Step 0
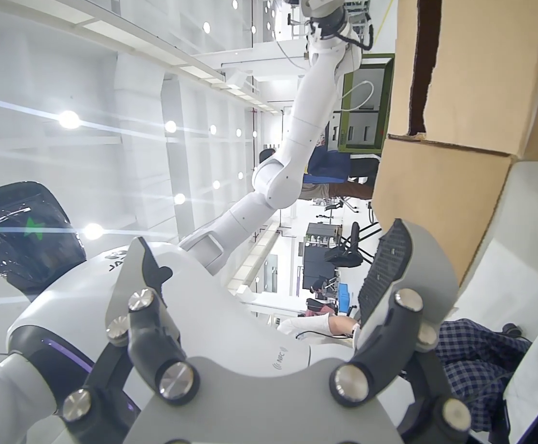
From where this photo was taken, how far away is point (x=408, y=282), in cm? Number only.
7.6
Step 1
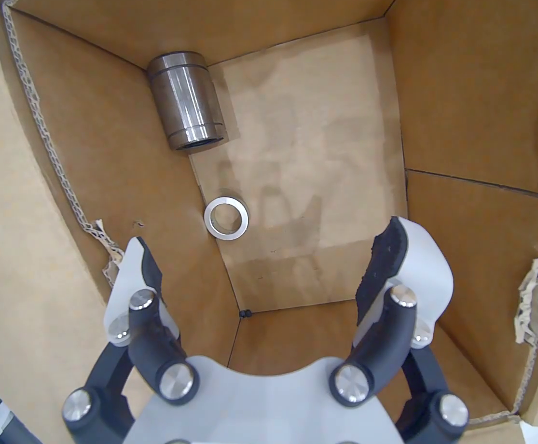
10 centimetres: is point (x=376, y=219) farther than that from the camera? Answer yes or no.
yes
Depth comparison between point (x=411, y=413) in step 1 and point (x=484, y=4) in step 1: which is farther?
point (x=484, y=4) in step 1
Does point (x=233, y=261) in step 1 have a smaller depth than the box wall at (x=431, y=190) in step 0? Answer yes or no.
no
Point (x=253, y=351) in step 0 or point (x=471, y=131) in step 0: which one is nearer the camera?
point (x=471, y=131) in step 0
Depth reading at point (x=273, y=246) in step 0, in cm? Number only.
620.7
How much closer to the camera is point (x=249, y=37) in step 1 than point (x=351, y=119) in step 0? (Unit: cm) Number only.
144.8
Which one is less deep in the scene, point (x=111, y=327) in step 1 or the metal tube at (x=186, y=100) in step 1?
point (x=111, y=327) in step 1
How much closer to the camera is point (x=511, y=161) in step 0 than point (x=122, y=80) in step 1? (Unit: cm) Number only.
4.6
